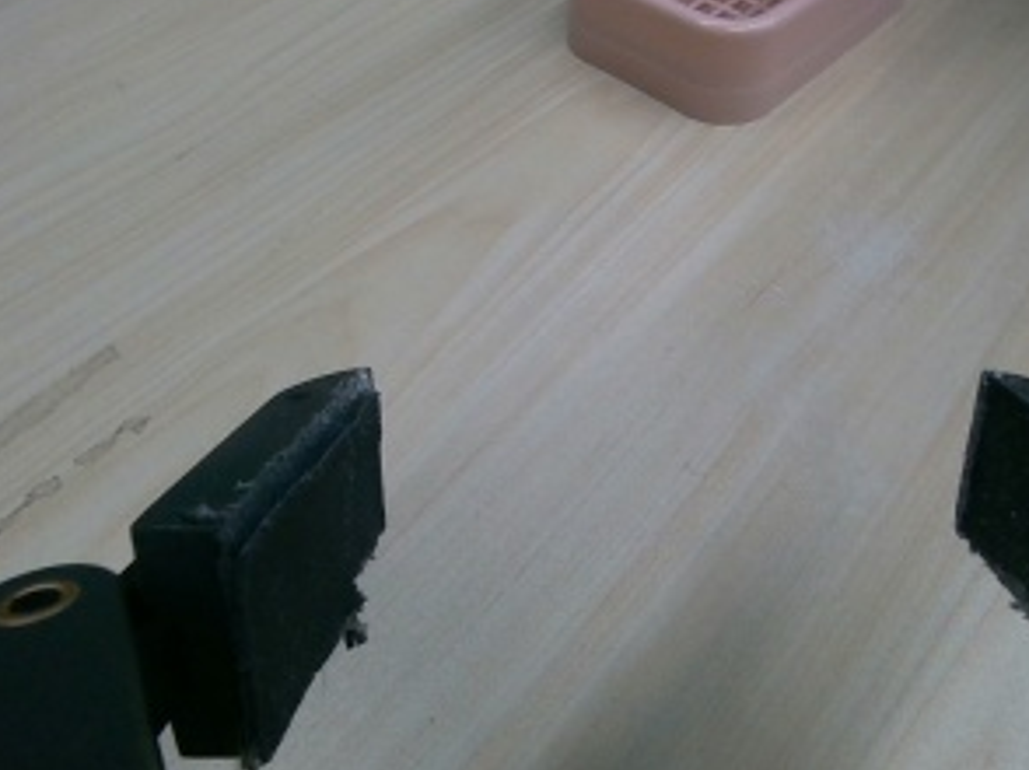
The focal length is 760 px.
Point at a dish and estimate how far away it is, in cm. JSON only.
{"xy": [740, 33], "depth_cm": 23.3}
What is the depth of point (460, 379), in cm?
20.1
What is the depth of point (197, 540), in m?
0.06
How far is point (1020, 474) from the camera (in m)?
0.09
